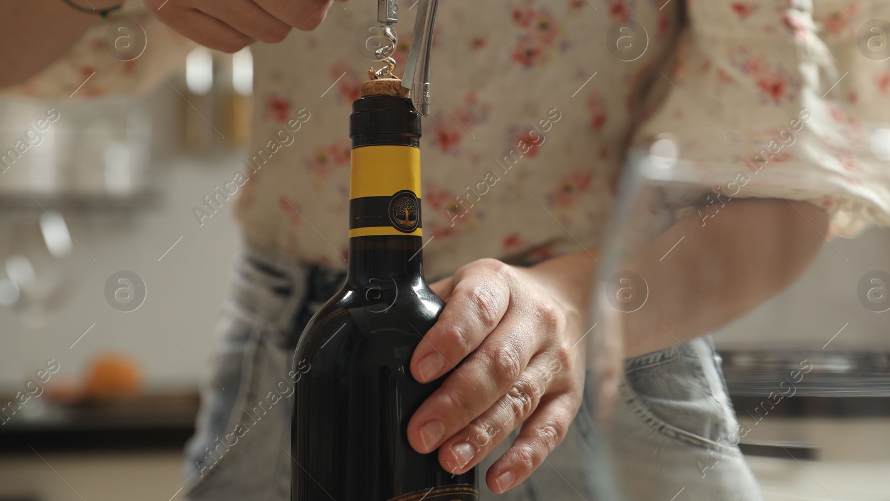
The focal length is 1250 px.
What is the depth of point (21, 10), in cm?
67.4
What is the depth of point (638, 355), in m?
0.479
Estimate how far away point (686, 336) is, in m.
0.462
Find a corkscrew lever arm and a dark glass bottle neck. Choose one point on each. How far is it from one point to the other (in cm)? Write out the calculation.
Corkscrew lever arm: pixel (429, 16), depth ≈ 48.3 cm
Dark glass bottle neck: pixel (384, 194), depth ≈ 46.3 cm
Offset in the image plane ≈ 7.0 cm
Depth offset = 48.3 − 46.3 = 2.0 cm
Total distance = √(offset in the image plane² + depth offset²) = √(7.0² + 2.0²) = 7.3 cm
